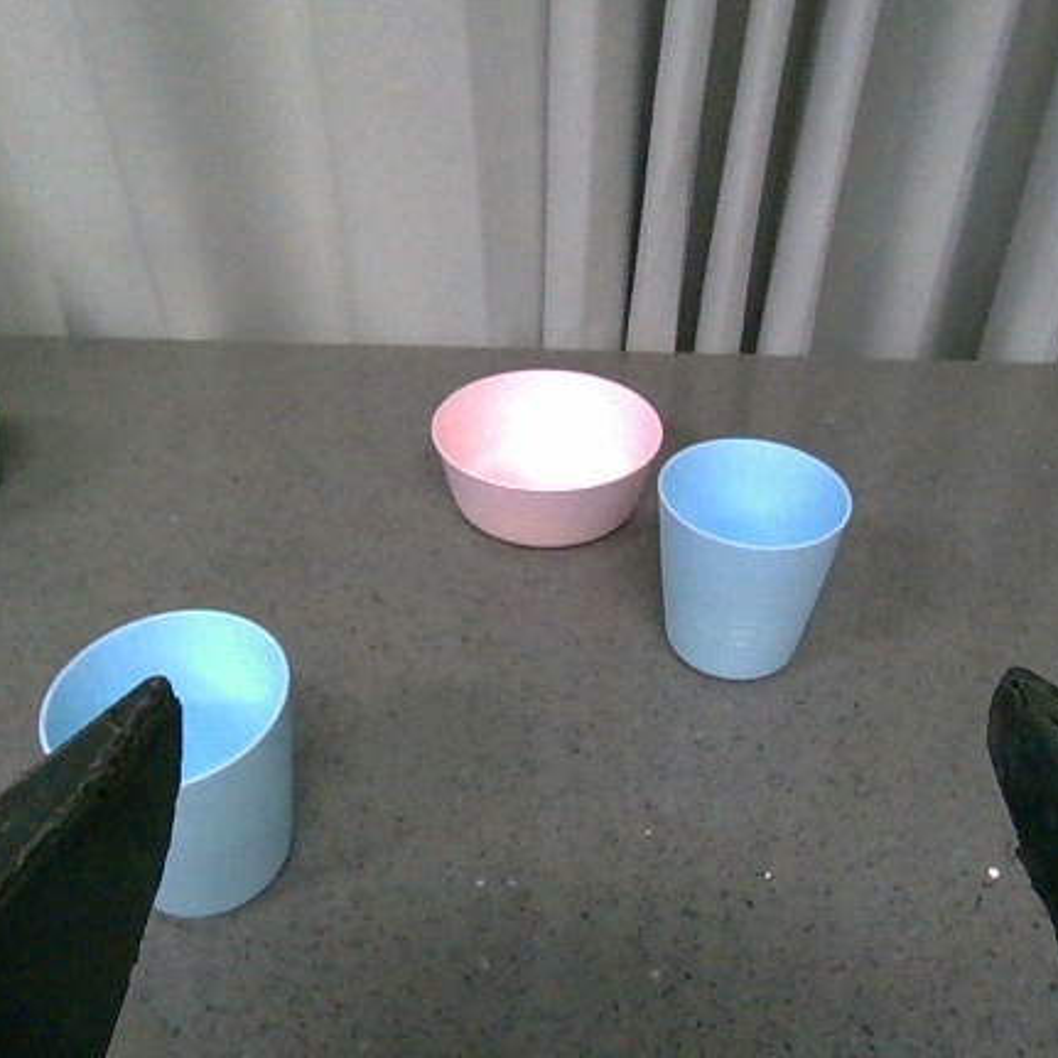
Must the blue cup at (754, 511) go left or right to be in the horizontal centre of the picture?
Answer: left
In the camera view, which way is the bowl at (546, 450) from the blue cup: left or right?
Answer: left
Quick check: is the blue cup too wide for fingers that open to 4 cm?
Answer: Yes
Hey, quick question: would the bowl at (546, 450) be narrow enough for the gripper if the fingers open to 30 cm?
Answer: Yes
